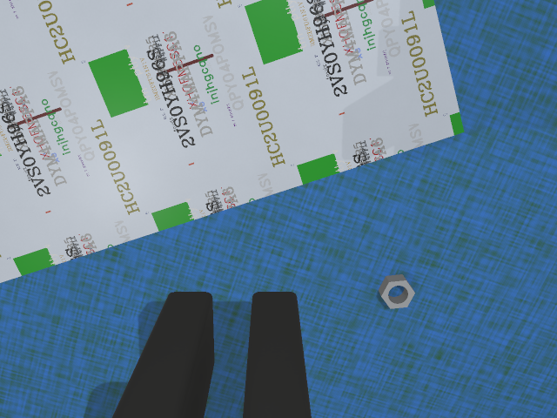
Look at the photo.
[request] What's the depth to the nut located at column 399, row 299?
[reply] I'd estimate 28.5 centimeters.
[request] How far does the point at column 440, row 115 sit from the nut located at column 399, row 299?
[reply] About 10.1 centimeters apart.
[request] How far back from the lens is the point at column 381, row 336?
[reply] 29.6 centimeters or so.
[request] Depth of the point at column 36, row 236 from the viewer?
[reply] I'd say 27.7 centimeters.
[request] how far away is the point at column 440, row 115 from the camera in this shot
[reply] Close to 26.0 centimeters.
